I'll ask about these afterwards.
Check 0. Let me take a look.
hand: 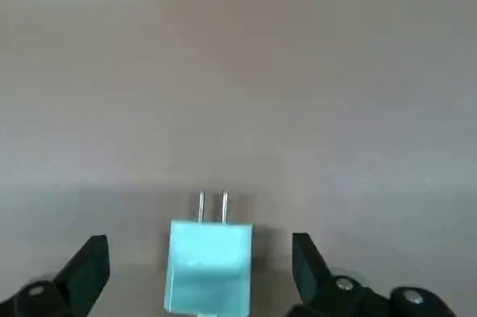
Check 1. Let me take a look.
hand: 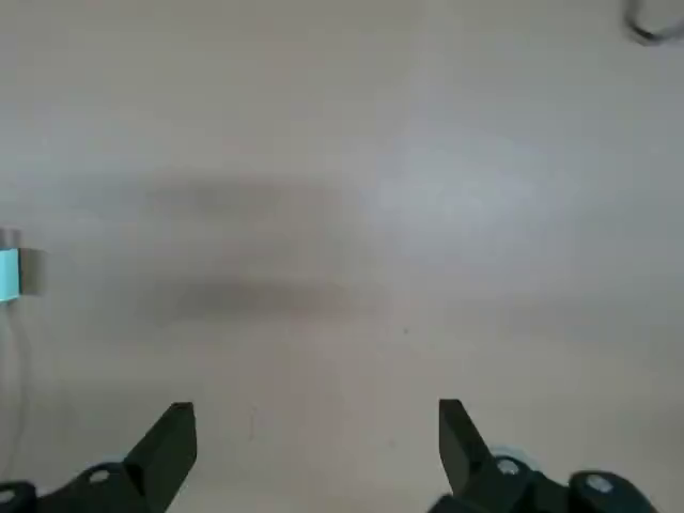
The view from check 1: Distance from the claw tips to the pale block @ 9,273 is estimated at 33 cm.
